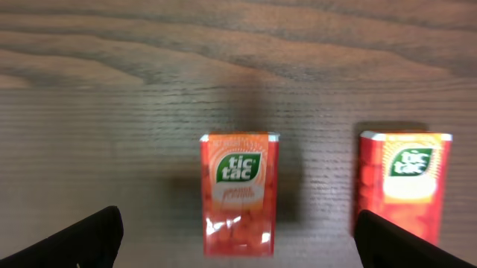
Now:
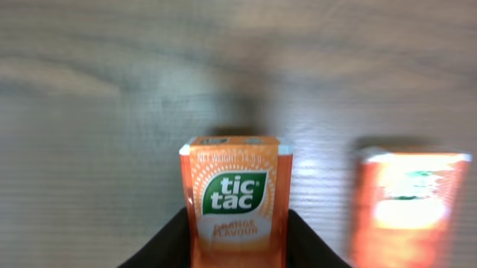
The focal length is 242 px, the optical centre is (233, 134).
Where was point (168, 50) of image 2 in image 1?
[186, 49]
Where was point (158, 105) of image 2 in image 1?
[176, 96]
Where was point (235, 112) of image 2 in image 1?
[245, 102]
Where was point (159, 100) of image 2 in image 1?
[178, 92]
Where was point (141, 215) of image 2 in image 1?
[160, 198]
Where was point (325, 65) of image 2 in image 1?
[324, 60]
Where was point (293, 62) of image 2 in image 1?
[296, 57]
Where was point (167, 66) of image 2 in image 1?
[185, 62]
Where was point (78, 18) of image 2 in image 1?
[109, 23]
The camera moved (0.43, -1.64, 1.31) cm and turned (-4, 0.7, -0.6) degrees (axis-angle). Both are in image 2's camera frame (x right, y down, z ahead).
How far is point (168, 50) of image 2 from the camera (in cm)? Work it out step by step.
In image 1: (186, 49)
Lens distortion: small
With the camera's turn undone = (186, 49) rotated by (4, -0.7, 0.6) degrees = (183, 29)
Disparity in y = 29 − 50 = -21 px
Pixels from centre = 29 − 134 = -105 px
Depth = (focal length × move down − pixels from centre × move ahead) ÷ disparity = (242 × (-1.64) − (-105) × 1.31) ÷ (-21) = (-396.88 − (-137.55)) ÷ (-21) = -259.33 ÷ (-21) = 12.3 cm
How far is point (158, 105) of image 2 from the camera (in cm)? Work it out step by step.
In image 1: (176, 96)
Lens distortion: small
With the camera's turn undone = (176, 96) rotated by (4, -0.7, 0.6) degrees = (173, 78)
Disparity in y = 78 − 105 = -27 px
Pixels from centre = 78 − 134 = -56 px
Depth = (focal length × move down − pixels from centre × move ahead) ÷ disparity = (242 × (-1.64) − (-56) × 1.31) ÷ (-27) = (-396.88 − (-73.36)) ÷ (-27) = -323.52 ÷ (-27) = 12.0 cm
